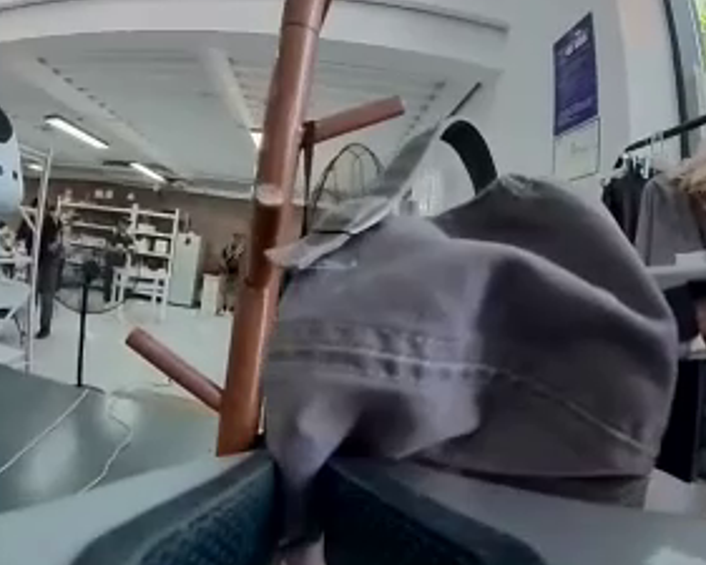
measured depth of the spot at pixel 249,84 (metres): 3.08
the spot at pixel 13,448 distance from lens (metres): 1.25
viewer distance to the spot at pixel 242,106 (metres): 3.35
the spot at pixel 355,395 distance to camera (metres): 0.10
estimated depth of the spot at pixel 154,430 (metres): 1.96
